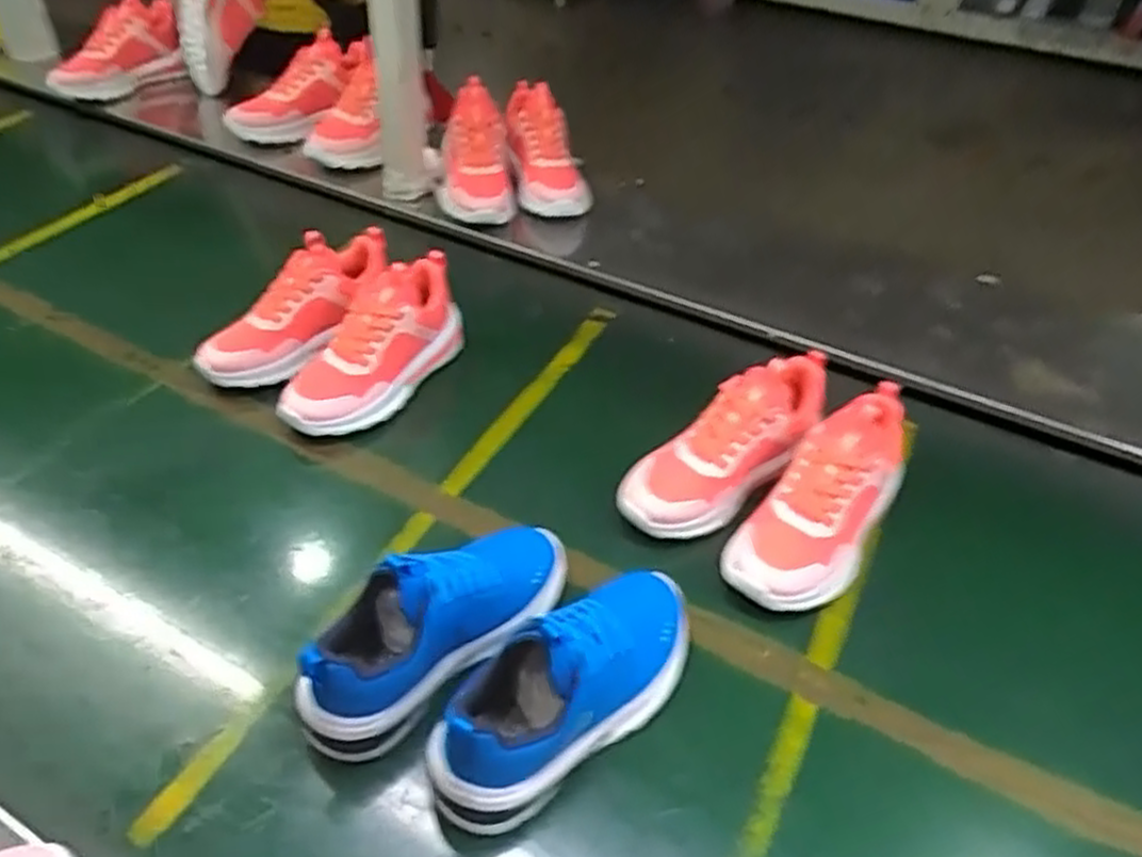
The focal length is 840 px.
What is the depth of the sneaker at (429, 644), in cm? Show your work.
Edges: (306, 738), (546, 529)
Actual size across the view: about 23.1 cm
Size in pixels = sqrt((546 - 306)^2 + (738 - 529)^2) = 318 px
Distance from the camera = focal length * actual size / size in pixels = 840 * 23.1 / 318 = 61.0 cm
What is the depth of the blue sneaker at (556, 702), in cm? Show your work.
Edges: (433, 799), (682, 596)
Actual size across the view: about 22.4 cm
Size in pixels = sqrt((682 - 433)^2 + (799 - 596)^2) = 321 px
Distance from the camera = focal length * actual size / size in pixels = 840 * 22.4 / 321 = 58.6 cm
